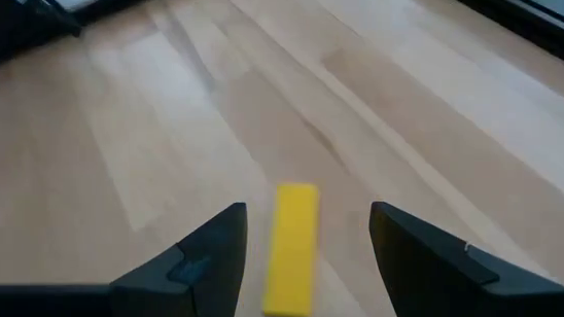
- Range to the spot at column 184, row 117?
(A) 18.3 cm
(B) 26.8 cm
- B
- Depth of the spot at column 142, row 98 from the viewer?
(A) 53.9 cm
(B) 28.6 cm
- B
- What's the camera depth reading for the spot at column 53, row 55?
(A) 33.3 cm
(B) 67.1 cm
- A
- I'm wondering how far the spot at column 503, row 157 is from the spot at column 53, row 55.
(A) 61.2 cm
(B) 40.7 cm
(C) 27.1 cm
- B
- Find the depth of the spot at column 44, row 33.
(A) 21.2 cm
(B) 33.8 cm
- B
